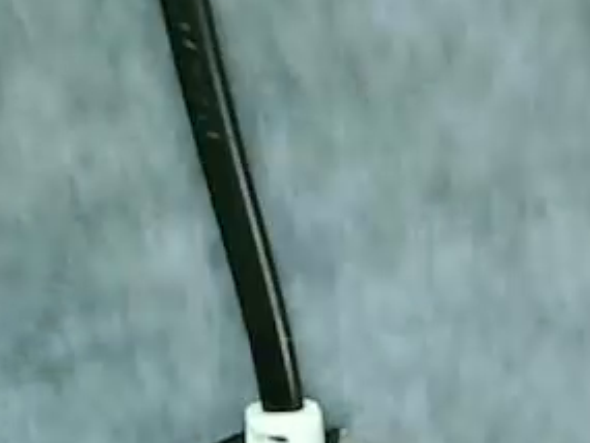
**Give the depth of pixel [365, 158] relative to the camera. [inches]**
Around 4.6 inches.

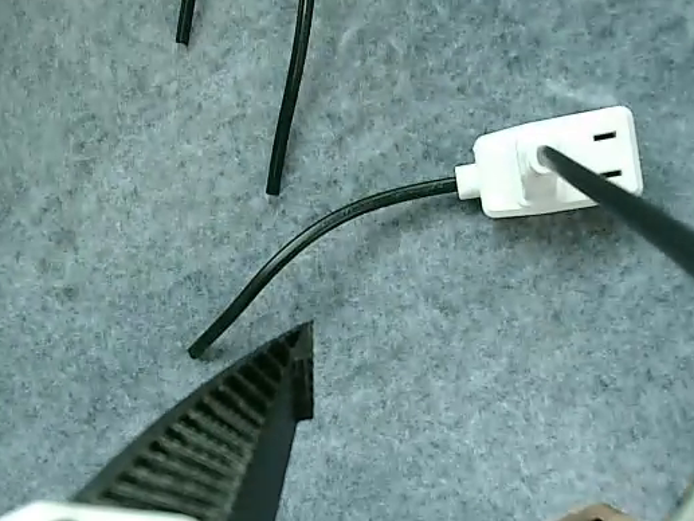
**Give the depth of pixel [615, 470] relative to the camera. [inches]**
Around 8.4 inches.

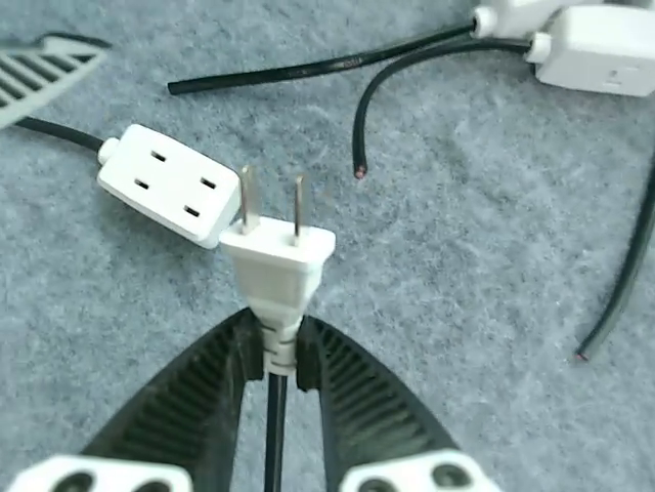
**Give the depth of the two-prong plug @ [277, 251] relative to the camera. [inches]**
Around 4.3 inches.

